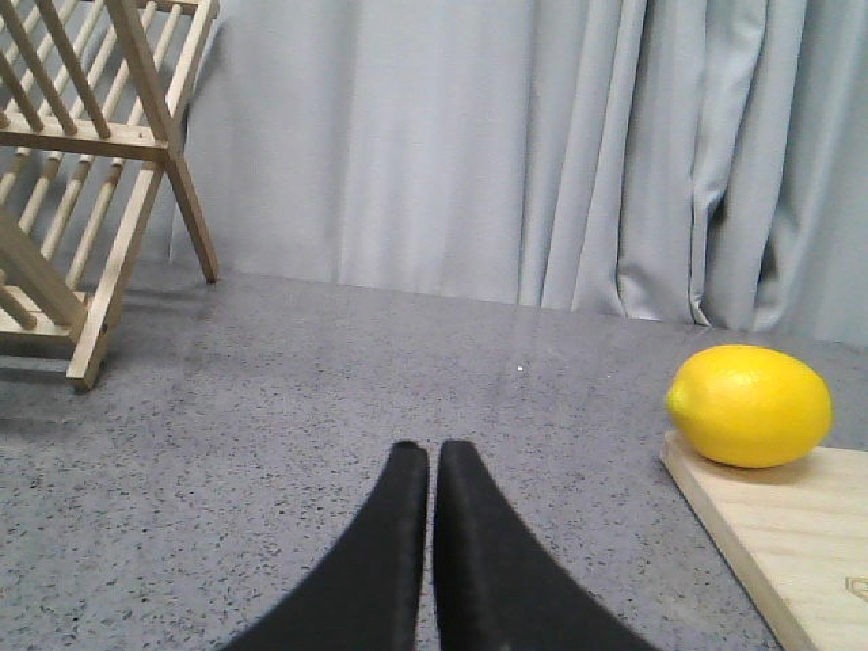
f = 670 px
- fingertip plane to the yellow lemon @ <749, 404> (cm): 19.2
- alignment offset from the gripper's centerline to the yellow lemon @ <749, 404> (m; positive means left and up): [-0.158, -0.094]
